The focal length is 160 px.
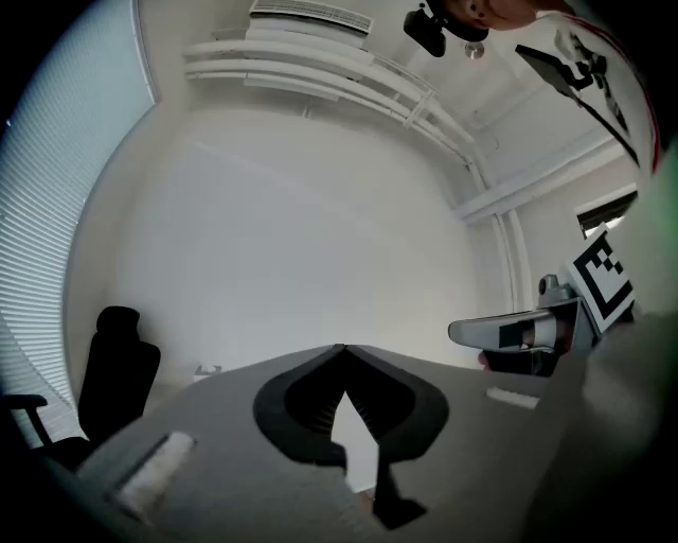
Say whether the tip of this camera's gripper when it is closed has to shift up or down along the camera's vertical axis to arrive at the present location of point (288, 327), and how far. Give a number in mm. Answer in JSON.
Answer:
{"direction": "down", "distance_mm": 226}

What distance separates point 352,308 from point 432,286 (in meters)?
0.643

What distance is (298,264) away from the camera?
77.9 centimetres

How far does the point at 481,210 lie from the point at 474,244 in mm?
359

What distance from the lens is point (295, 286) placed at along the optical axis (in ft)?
2.470

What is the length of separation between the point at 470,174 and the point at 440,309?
1638 mm

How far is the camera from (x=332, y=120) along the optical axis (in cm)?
110.5

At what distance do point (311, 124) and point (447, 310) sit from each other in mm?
1801

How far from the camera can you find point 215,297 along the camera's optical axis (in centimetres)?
62.3

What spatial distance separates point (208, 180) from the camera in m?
0.698

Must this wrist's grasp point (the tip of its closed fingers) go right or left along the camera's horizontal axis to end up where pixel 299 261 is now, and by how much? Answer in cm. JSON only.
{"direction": "left", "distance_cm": 20.7}

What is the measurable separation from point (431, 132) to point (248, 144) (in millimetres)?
1592

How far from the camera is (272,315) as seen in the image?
0.693m

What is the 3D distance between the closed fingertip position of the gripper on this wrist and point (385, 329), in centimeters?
84.4

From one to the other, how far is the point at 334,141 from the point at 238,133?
0.705m

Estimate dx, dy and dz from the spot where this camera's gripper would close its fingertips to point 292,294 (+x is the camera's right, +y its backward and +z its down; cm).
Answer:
(-22.9, -63.3, 7.4)

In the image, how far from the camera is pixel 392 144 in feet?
4.191

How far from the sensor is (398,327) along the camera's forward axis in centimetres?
89.0

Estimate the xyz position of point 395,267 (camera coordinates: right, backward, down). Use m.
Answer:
(0.353, -0.965, 0.000)

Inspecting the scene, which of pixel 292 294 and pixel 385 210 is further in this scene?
pixel 385 210

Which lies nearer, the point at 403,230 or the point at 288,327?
the point at 288,327

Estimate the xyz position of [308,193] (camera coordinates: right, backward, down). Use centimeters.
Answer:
(-17.7, -87.8, -43.5)

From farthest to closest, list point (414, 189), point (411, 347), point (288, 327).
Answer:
point (414, 189) > point (411, 347) > point (288, 327)

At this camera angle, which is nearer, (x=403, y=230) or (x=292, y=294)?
(x=292, y=294)

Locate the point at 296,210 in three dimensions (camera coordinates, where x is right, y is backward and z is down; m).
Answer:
(-0.235, -0.832, -0.314)

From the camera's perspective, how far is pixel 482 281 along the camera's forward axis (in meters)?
1.315

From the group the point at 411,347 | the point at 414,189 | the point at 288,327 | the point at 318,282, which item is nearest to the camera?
the point at 288,327
